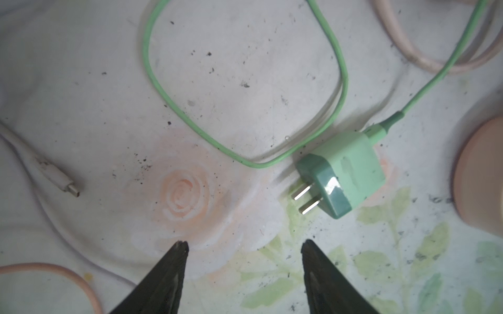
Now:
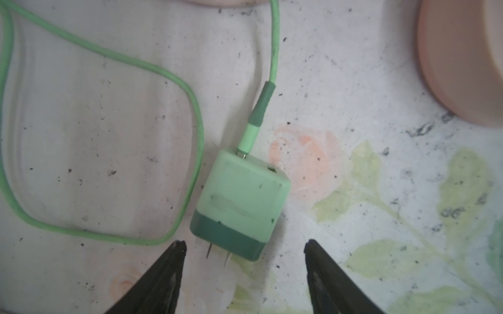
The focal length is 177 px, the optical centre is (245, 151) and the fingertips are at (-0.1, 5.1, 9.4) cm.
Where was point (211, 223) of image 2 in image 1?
[331, 175]
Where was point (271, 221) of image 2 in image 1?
[364, 198]
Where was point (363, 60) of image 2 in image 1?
[435, 140]
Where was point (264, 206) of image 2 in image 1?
[367, 186]
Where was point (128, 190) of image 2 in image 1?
[248, 109]
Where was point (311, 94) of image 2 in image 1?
[402, 137]
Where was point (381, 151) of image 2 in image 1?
[412, 198]
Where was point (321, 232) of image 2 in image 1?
[354, 228]
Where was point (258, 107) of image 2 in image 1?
[388, 122]
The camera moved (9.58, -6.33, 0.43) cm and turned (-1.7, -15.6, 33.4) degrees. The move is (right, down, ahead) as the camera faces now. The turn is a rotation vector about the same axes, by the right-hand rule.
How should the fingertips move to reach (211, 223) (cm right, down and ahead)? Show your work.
Same point in image 1: (331, 175)
Lens distortion: small
Corrected for the turn = (331, 175) rotated by (1.7, 15.6, -33.4) degrees = (396, 97)
Parallax in x = 396 - 211 = 185 px
Pixels from centre = 396 - 245 = 151 px
Depth = (focal length * move right - pixels from centre * move ahead) / parallax = (177 * 9.58 - 151 * 0.43) / 185 = (1695.66 - 64.93) / 185 = 1630.73 / 185 = 8.8 cm
Right of the camera ~ -1.7 cm
Down from the camera ~ 3.4 cm
Offset = (right, down, depth) - fingertips = (-1.7, 3.4, 8.8) - (-0.1, 5.1, 9.4) = (-1.6, -1.7, -0.6) cm
Between the fingers? maybe
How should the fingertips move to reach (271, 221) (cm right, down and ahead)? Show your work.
Same point in image 1: (364, 198)
Lens distortion: small
Corrected for the turn = (364, 198) rotated by (1.7, 15.6, -33.4) degrees = (457, 95)
Parallax in x = 457 - 271 = 186 px
Pixels from centre = 457 - 245 = 212 px
Depth = (focal length * move right - pixels from centre * move ahead) / parallax = (177 * 9.58 - 212 * 0.43) / 186 = (1695.66 - 91.16) / 186 = 1604.5 / 186 = 8.6 cm
Right of the camera ~ 1.3 cm
Down from the camera ~ 3.2 cm
Offset = (right, down, depth) - fingertips = (1.3, 3.2, 8.6) - (-0.1, 5.1, 9.4) = (1.4, -1.9, -0.8) cm
Between the fingers? no
